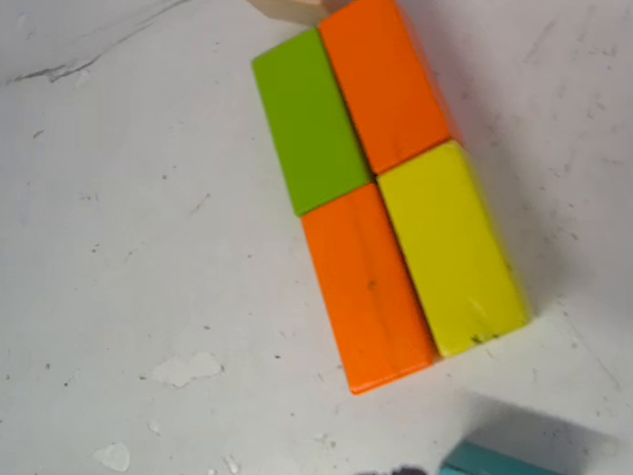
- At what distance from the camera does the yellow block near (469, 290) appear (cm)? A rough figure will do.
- 19 cm
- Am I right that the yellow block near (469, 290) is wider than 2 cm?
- Yes
